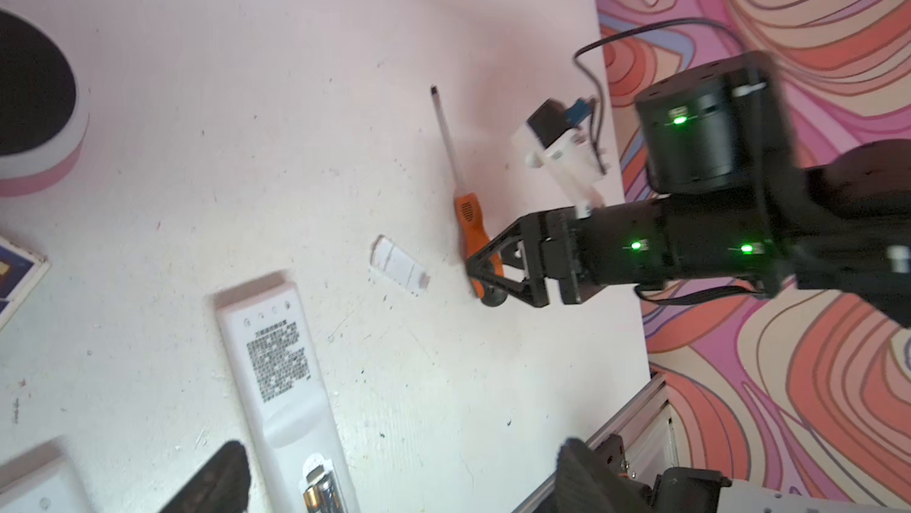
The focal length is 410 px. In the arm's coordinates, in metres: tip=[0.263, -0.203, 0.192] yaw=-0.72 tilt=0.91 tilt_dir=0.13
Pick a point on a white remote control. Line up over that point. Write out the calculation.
White remote control: pixel (262, 324)
Going straight down, the gripper lands at: (184, 375)
Offset right in the picture ≈ 0.036 m
Offset up in the picture ≈ 0.027 m
Picture right, in the arm's axes = (cos(yaw), sin(yaw)) = (cos(-0.72), sin(-0.72)) = (0.752, -0.659)
Picture up, in the arm's axes = (-sin(yaw), cos(yaw)) = (0.659, 0.752)
Move = offset right * picture right + offset up * picture up = 0.036 * (0.752, -0.659) + 0.027 * (0.659, 0.752) = (0.045, -0.003) m
Goal = tip + move = (0.263, -0.203) + (0.045, -0.003) = (0.308, -0.206) m
Distance to move = sqrt(0.045^2 + (-0.003)^2) = 0.045 m
Already lined up (within 0.02 m)? 0.045 >= 0.02, so no
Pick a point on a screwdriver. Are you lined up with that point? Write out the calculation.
Screwdriver: pixel (470, 219)
Going straight down, the gripper lands at: (184, 375)
Offset right in the picture ≈ 0.228 m
Offset up in the picture ≈ 0.110 m
Picture right, in the arm's axes = (cos(yaw), sin(yaw)) = (cos(-0.72), sin(-0.72)) = (0.752, -0.659)
Picture up, in the arm's axes = (-sin(yaw), cos(yaw)) = (0.659, 0.752)
Move = offset right * picture right + offset up * picture up = 0.228 * (0.752, -0.659) + 0.110 * (0.659, 0.752) = (0.244, -0.068) m
Goal = tip + move = (0.263, -0.203) + (0.244, -0.068) = (0.507, -0.271) m
Distance to move = sqrt(0.244^2 + (-0.068)^2) = 0.253 m
Lined up (within 0.02 m)? 0.253 >= 0.02, so no
